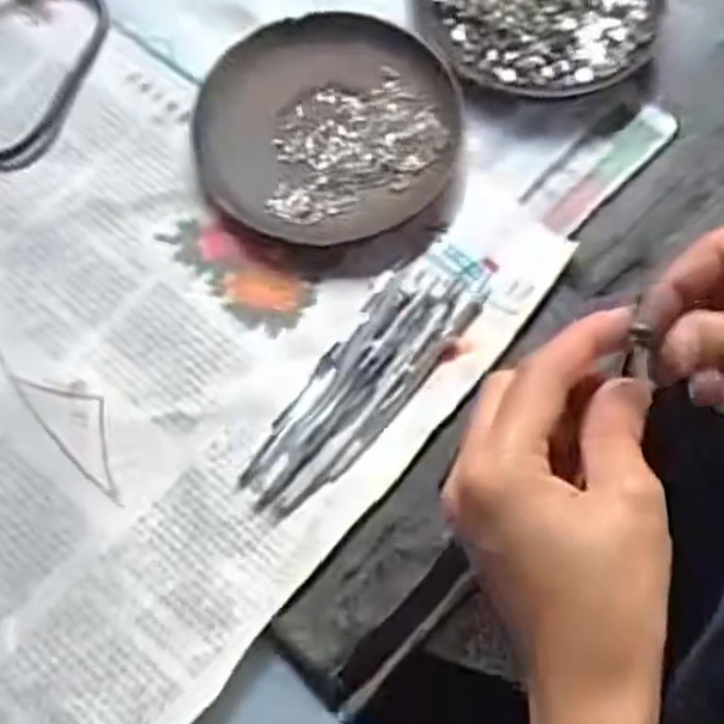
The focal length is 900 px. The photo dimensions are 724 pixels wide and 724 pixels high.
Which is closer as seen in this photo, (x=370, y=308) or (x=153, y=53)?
(x=370, y=308)

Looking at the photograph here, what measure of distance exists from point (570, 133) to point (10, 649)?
306 mm

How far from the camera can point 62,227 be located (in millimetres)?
391

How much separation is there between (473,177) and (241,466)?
0.155 metres

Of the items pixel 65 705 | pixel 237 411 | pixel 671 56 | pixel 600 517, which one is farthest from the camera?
pixel 671 56

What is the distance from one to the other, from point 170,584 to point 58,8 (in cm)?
27.1

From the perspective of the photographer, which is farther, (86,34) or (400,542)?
(86,34)

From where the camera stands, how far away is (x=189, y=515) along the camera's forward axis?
345mm

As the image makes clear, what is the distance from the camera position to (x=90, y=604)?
0.332m

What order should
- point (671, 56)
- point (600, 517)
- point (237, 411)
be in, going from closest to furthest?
point (600, 517) → point (237, 411) → point (671, 56)

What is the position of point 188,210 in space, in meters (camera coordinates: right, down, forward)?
(-0.073, -0.064, 0.391)

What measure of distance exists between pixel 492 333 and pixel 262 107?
5.45 inches

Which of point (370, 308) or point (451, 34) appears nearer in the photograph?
point (370, 308)

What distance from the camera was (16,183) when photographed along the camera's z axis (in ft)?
1.321

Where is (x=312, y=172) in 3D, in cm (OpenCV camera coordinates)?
(-2.1, -8.0, 39.2)

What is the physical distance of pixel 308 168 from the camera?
0.393 metres

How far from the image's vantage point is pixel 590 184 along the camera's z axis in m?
0.393

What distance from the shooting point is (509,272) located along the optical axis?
1.244 feet

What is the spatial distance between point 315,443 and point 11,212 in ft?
0.549

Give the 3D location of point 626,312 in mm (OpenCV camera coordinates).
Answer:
(89, -16, 299)

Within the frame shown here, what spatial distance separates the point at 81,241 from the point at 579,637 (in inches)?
10.32

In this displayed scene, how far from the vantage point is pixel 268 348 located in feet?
1.209

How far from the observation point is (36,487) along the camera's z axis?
35.1cm
